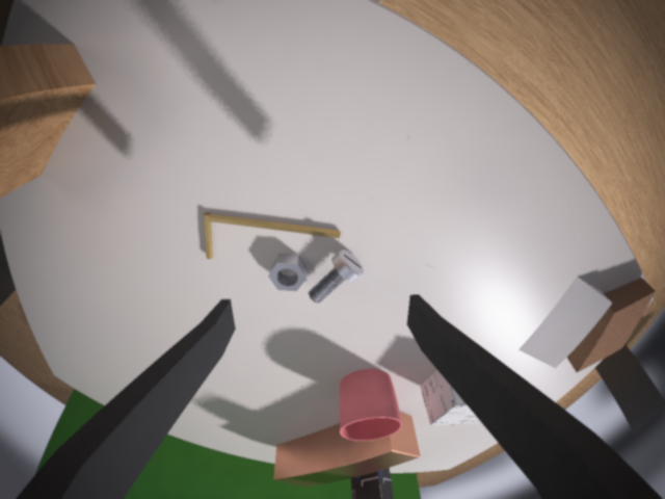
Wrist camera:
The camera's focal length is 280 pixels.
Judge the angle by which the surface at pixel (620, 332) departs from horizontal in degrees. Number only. 0
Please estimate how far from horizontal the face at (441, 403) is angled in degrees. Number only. 90
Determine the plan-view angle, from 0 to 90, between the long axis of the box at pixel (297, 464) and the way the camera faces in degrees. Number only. 49
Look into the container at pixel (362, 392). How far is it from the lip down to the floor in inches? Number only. 1.7
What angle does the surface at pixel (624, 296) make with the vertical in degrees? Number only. 0
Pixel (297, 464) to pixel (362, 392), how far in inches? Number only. 6.7
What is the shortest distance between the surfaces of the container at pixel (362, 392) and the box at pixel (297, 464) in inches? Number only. 0.9
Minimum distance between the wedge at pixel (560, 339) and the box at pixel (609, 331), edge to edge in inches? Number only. 0.3
